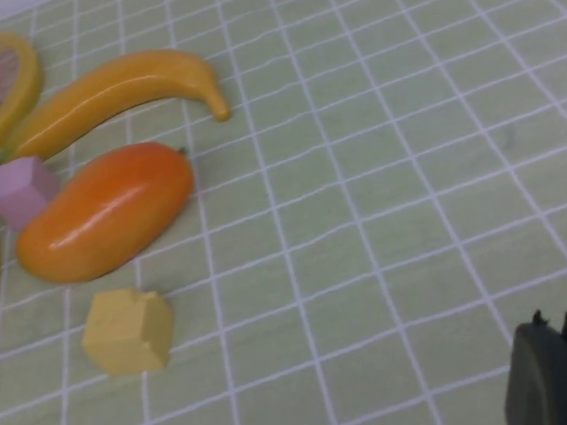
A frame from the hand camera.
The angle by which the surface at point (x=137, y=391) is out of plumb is 90 deg.
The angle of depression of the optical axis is 47 deg.
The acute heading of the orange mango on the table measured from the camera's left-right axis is 38 deg.
